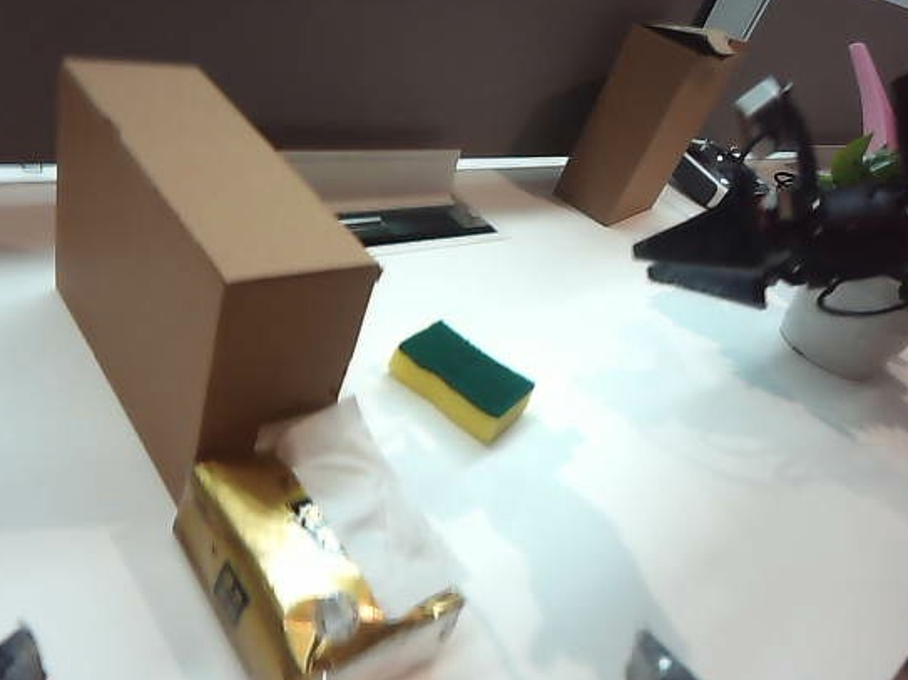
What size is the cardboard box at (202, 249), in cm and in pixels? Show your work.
True size ≈ 25.7 cm
Endpoints: (98, 60), (293, 414)
Size in the image = √((293 - 98)² + (414 - 60)²) = 404 px
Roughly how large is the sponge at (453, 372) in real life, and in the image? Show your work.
True size ≈ 10.8 cm
Endpoints: (408, 338), (515, 418)
Size in the image = √((515 - 408)² + (418 - 338)²) = 134 px
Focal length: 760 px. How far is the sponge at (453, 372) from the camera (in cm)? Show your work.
Depth = focal length · true size / size in the image = 760 · 10.8 / 134 = 61.3 cm
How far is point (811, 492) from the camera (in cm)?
68.9
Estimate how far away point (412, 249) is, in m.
0.807
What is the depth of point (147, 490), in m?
0.458
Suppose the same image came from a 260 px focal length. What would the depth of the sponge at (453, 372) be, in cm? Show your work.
Depth = focal length · true size / size in the image = 260 · 10.8 / 134 = 21.0 cm
